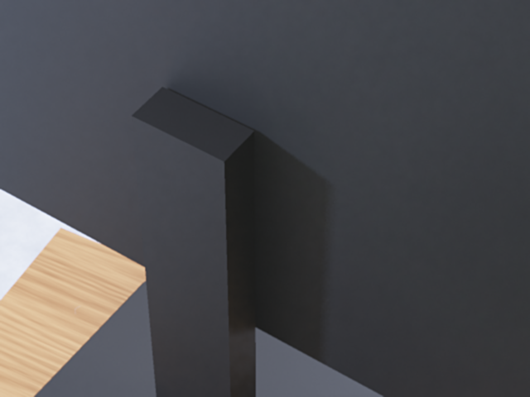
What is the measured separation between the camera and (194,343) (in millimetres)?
833

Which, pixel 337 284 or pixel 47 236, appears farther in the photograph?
pixel 47 236

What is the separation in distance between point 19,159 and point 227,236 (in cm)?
18.0

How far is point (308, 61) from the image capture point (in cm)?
67.0

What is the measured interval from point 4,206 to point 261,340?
1322 mm

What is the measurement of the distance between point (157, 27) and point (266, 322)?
19.2 cm

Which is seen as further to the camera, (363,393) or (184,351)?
(363,393)

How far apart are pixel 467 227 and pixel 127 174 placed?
0.711 ft

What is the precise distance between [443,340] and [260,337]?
0.253m

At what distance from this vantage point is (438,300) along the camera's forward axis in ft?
2.377

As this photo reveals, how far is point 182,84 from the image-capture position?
2.414 ft

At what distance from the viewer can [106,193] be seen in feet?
2.758

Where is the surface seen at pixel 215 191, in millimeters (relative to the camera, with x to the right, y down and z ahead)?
(-24, -3, 728)

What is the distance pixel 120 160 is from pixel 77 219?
0.080 m

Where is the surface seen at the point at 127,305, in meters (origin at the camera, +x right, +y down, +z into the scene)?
(-0.091, 0.071, 0.995)

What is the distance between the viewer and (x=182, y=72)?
0.729 metres

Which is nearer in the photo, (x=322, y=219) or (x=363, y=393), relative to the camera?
(x=322, y=219)

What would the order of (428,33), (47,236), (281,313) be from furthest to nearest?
1. (47,236)
2. (281,313)
3. (428,33)

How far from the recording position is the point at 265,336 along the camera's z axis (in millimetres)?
978

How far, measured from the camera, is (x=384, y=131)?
67.0 cm

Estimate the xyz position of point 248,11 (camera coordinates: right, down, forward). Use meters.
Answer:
(-0.007, -0.083, 0.673)

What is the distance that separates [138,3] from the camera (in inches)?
28.18

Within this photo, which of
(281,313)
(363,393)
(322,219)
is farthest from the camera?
(363,393)
